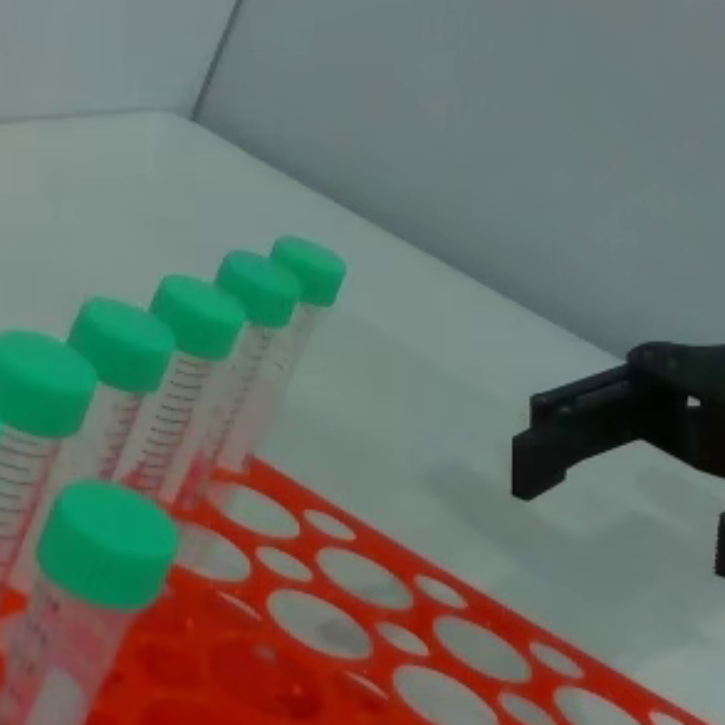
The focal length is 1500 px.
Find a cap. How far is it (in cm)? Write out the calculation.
Pixel: (112, 543)
Edge pixels: (50, 520), (166, 571)
Size in pixels = sqrt((166 - 50)**2 + (571 - 520)**2) = 127 px
True size ~ 1.9 cm
Depth = focal length * true size / size in pixels = 1500 * 1.9 / 127 = 22.4 cm
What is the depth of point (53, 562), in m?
0.231
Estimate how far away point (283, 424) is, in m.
0.607
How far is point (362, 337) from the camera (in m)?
0.740
